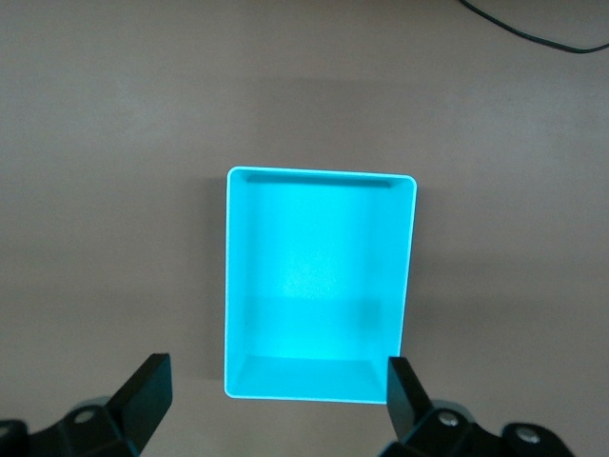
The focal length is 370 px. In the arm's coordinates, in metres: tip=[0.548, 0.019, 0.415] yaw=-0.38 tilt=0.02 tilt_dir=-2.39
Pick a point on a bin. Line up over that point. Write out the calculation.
Bin: at (320, 283)
Where the gripper would land: (299, 236)
Offset right in the picture ≈ 0.029 m
Offset up in the picture ≈ -0.071 m
Picture right, in the arm's axes = (cos(yaw), sin(yaw)) = (cos(-0.38), sin(-0.38)) = (0.929, -0.371)
Picture up, in the arm's axes = (-sin(yaw), cos(yaw)) = (0.371, 0.929)
Move = offset right * picture right + offset up * picture up = 0.029 * (0.929, -0.371) + (-0.071) * (0.371, 0.929) = (0.001, -0.077) m
New position = tip + move = (0.548, 0.019) + (0.001, -0.077) = (0.549, -0.058) m
Distance to move = sqrt(0.001^2 + (-0.077)^2) = 0.077 m
Lined up before moving (within 0.02 m)? 0.077 >= 0.02, so no
